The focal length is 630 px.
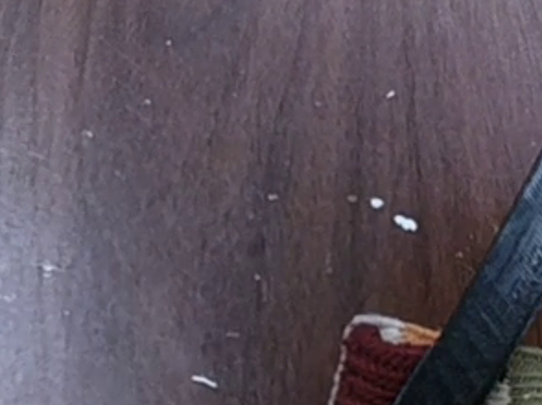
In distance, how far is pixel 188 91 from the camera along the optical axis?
12.9 centimetres

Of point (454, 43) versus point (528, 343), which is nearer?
point (528, 343)

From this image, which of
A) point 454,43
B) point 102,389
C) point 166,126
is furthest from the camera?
point 454,43

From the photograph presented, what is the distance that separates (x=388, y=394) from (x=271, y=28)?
3.34 inches

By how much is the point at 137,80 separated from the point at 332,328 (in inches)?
2.53

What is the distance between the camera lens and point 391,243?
122mm

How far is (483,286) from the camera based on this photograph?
8.5cm

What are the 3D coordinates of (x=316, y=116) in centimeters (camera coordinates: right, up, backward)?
(0.9, 1.8, -13.2)

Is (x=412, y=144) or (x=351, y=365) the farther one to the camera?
(x=412, y=144)

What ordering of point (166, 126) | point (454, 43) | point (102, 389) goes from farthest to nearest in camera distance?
point (454, 43)
point (166, 126)
point (102, 389)

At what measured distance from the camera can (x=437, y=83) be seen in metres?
0.14

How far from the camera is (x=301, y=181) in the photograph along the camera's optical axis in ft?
0.41

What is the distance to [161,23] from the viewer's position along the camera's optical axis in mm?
136

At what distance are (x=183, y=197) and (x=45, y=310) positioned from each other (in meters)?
0.03

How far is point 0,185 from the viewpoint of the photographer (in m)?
0.11

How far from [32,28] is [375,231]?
86 millimetres

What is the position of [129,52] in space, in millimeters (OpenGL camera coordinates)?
(-31, 32, -131)

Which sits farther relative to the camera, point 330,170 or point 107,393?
point 330,170

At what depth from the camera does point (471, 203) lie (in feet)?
0.43

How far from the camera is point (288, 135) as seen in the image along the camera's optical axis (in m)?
0.13

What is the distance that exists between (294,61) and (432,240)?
0.164ft

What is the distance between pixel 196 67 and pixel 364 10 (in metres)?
0.05

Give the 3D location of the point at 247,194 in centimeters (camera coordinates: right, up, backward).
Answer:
(-0.4, 0.2, -12.1)
